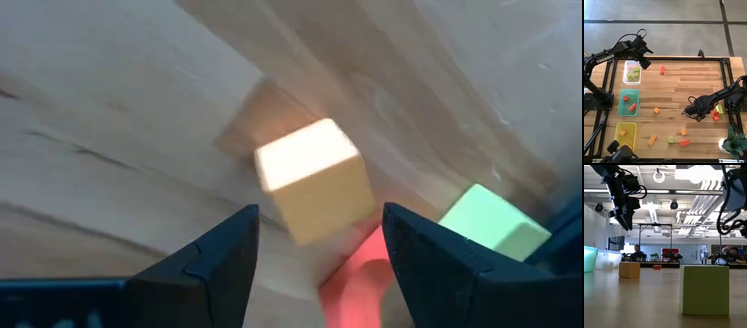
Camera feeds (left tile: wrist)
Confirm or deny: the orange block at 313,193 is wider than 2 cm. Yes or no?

Yes.

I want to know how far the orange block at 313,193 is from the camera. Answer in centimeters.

9.6

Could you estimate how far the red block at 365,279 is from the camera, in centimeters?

15.9

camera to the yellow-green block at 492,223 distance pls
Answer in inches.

5.7

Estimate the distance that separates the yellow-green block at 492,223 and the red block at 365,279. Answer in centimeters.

6.9

